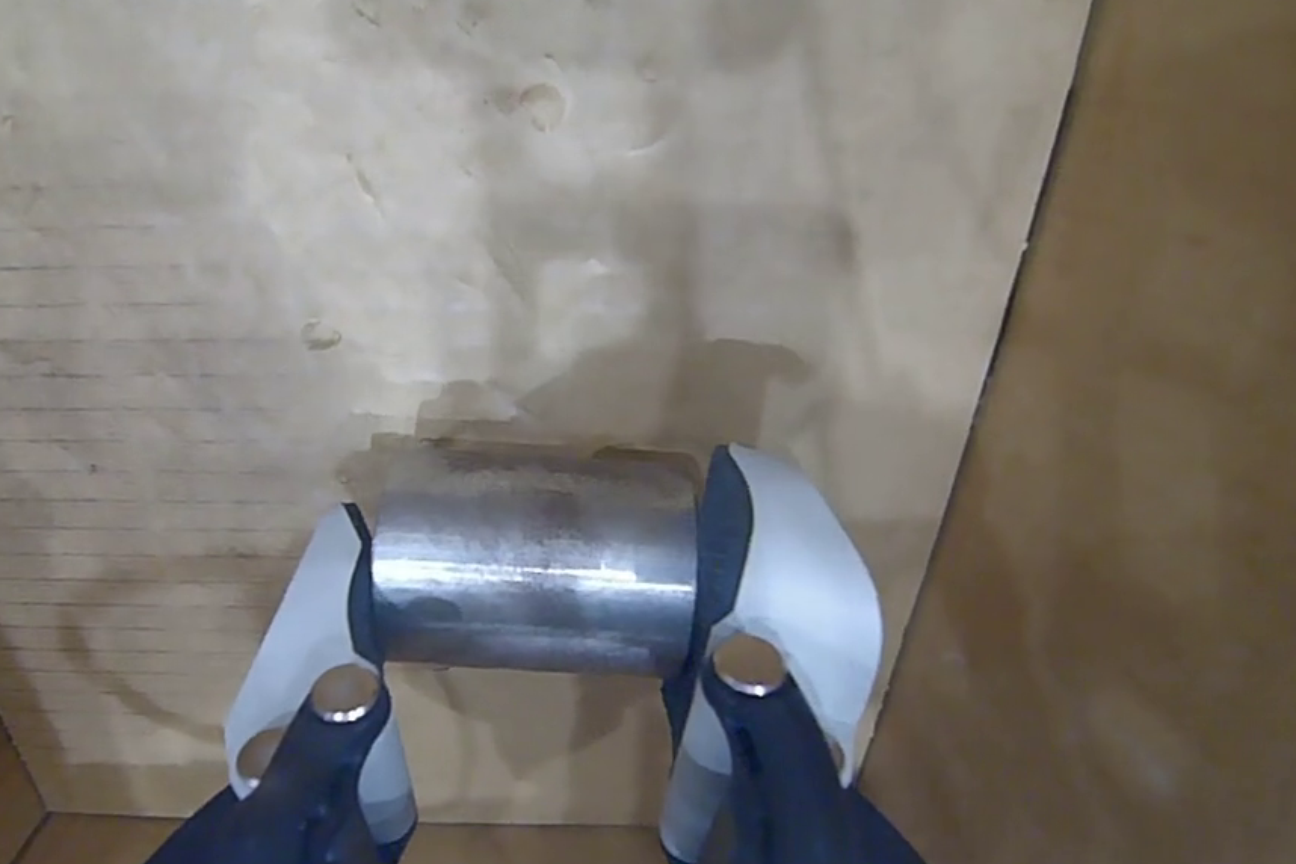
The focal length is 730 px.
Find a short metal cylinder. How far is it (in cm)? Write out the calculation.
Position in the image: (530, 579)
Endpoints: (372, 551), (695, 567)
Size in pixels = √((695 - 372)² + (567 - 551)²) = 323 px
Real size ≈ 4.8 cm
Distance from the camera = focal length · real size / size in pixels = 730 · 4.8 / 323 = 10.8 cm
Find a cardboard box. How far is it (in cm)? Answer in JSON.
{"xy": [378, 58], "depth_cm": 10.9}
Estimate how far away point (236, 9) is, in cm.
10.6
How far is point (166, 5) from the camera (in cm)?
10.6
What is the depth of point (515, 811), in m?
0.200
